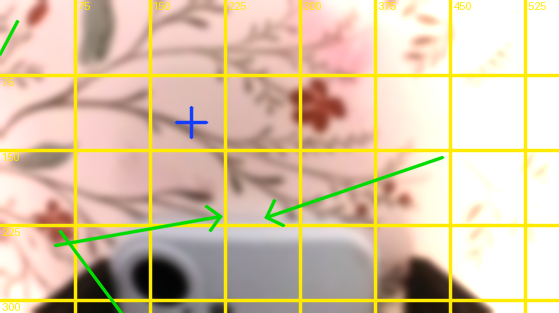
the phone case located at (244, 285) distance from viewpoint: 84 millimeters.
